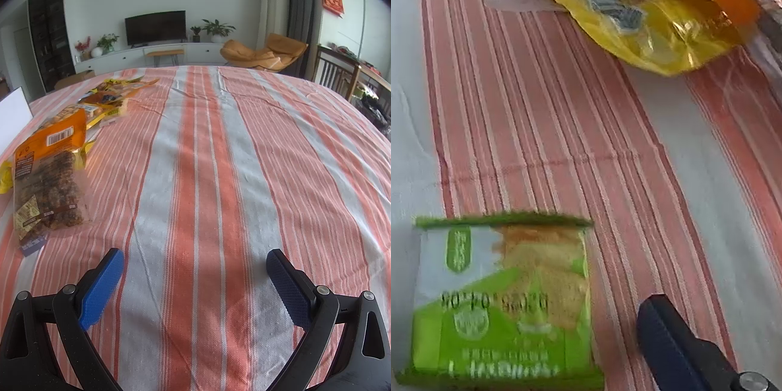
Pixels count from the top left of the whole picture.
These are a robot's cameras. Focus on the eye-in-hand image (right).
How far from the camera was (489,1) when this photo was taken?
0.179 m

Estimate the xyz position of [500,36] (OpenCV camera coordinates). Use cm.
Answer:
(-3.6, -7.1, 16.7)

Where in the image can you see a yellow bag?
(645, 30)

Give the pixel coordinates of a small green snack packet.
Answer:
[504,306]

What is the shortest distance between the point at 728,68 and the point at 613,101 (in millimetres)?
69

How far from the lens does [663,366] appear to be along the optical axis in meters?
0.096

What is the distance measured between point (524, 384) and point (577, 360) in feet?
0.053

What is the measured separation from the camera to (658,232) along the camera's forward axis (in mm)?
135

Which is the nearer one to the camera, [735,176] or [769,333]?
[769,333]

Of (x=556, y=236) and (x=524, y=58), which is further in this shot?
(x=524, y=58)

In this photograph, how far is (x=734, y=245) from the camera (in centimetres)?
13.7

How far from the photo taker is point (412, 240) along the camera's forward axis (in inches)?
4.65

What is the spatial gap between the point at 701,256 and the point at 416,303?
0.304 ft

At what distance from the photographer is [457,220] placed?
122 mm

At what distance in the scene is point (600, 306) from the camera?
11.8 cm

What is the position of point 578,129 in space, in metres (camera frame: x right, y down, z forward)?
(-0.003, -0.024, 0.150)

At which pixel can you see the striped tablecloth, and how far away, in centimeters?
(434, 82), 14.9 centimeters

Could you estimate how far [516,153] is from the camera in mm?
140

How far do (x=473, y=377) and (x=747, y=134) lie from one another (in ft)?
0.463
